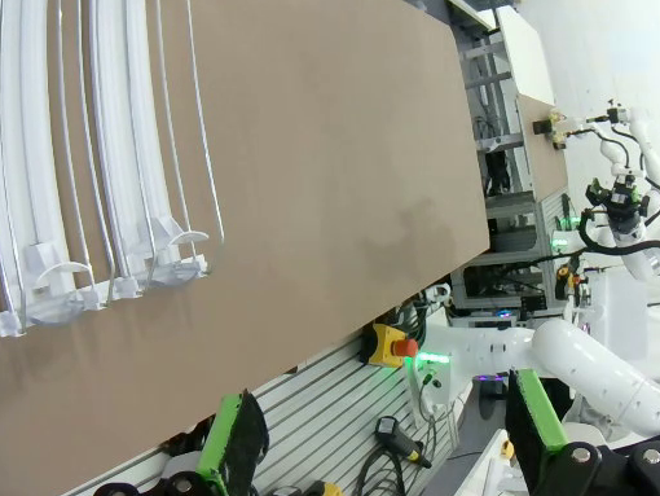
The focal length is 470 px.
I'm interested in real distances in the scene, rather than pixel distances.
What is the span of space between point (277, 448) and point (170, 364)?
0.360 metres

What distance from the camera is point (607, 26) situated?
9.372ft

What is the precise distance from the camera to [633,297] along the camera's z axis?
2.269 m

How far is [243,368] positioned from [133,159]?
0.254 m

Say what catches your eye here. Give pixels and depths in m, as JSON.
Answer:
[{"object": "dispenser", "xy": [91, 123], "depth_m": 0.383}]

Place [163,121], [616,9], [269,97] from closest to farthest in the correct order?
[163,121] < [269,97] < [616,9]

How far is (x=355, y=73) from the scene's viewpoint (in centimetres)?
73.6

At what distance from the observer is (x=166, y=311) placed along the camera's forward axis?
44.1cm

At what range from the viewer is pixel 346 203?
693 millimetres

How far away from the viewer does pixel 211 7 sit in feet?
1.654

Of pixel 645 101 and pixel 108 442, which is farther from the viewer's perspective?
pixel 645 101

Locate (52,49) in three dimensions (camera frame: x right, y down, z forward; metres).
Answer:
(-0.254, -0.177, 0.348)

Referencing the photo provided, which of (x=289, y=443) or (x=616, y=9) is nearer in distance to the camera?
(x=289, y=443)

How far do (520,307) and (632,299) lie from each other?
73.5 cm

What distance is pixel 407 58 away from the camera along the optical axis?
0.885 m

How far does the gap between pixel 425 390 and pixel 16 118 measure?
0.975 metres

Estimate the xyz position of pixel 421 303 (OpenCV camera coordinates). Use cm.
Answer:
(21.6, 13.2, 109.7)

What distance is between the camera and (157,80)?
0.446 meters
